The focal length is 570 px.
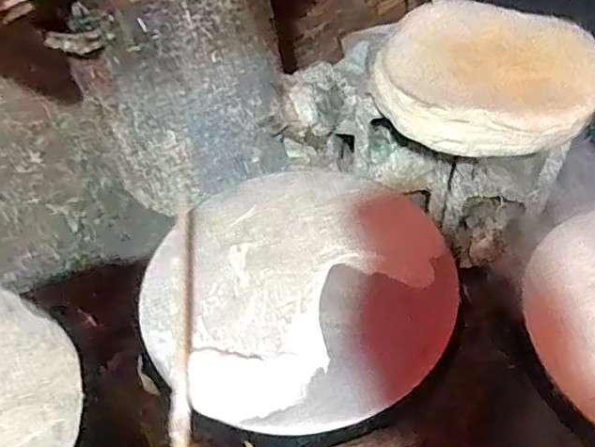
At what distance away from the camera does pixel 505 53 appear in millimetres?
978

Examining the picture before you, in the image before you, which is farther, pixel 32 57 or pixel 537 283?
pixel 32 57

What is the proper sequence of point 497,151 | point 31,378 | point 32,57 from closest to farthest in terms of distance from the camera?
point 31,378 → point 497,151 → point 32,57

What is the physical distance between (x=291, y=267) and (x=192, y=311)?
127 millimetres

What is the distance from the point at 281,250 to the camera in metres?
0.725

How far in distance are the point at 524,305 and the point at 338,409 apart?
264 millimetres

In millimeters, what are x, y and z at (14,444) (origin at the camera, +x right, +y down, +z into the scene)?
(-270, 215, 584)

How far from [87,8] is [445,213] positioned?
726 mm

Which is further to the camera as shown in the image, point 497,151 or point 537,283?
point 497,151

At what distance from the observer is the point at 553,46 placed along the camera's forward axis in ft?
3.186

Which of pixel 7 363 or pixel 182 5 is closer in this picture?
pixel 7 363

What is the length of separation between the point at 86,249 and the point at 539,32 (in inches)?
44.54

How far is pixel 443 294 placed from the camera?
2.180 ft

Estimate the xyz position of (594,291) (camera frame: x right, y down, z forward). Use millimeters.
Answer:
(371, 84, 658)

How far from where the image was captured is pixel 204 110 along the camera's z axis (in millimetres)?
1031

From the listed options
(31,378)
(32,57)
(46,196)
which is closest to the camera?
(31,378)

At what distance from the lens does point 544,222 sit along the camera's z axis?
43.26 inches

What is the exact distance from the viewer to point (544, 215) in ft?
3.587

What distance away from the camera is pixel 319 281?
27.10 inches

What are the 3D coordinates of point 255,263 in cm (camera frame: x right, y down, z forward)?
(-4.9, 5.0, 71.3)

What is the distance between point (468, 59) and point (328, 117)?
11.39 inches

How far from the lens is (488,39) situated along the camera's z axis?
99.9 cm

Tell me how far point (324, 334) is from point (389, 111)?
469 millimetres
